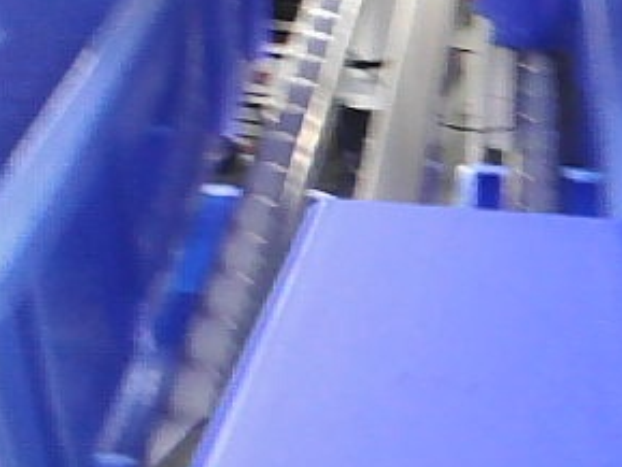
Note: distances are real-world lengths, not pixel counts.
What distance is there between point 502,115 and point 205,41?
226 mm

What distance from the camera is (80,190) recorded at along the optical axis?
0.423 metres

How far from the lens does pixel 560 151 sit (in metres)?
0.707

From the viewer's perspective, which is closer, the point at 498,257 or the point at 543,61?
the point at 498,257

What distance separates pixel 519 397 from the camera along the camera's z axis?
9.8 cm

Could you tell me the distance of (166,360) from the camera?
527 mm

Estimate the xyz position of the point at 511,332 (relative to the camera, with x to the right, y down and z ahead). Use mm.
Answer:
(20, 10, 107)

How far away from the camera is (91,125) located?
429 mm

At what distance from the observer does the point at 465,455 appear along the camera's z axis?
90 mm

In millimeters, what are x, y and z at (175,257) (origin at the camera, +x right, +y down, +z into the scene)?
(-72, 13, 589)

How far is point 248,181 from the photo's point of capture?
631mm

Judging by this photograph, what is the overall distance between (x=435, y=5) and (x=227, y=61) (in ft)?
0.736

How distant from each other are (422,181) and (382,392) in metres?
0.552

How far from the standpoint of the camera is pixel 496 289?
116 millimetres

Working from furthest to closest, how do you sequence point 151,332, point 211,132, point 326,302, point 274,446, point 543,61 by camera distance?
point 543,61
point 211,132
point 151,332
point 326,302
point 274,446

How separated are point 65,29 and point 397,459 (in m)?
0.773

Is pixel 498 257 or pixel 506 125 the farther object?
pixel 506 125

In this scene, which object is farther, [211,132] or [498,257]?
[211,132]

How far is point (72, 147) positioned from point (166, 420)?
0.516ft

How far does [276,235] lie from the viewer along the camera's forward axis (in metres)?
0.596

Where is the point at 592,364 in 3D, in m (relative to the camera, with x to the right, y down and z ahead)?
(0.028, 0.013, 0.102)

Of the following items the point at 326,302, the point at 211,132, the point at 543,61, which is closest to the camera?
the point at 326,302

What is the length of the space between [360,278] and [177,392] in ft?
1.361
